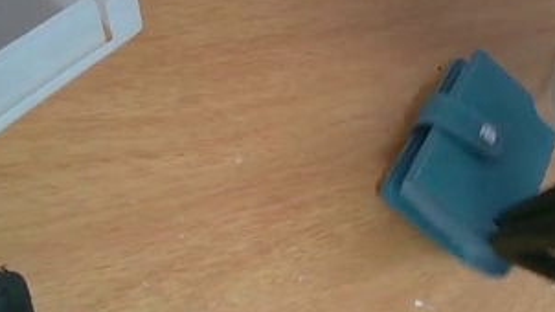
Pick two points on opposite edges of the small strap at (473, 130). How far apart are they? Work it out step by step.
True span ~ 4.4 cm
Opposite edges: (425, 106), (502, 144)
Span in pixels = sqrt((502 - 425)**2 + (144 - 106)**2) = 86 px
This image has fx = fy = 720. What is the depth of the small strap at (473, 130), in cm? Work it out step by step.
Distance = focal length * true span / span in pixels = 720 * 4.4 / 86 = 36.8 cm
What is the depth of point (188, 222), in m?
0.306
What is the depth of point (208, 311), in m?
0.300
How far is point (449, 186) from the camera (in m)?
0.351
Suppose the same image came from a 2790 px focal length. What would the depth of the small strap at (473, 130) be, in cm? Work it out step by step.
Distance = focal length * true span / span in pixels = 2790 * 4.4 / 86 = 142.7 cm
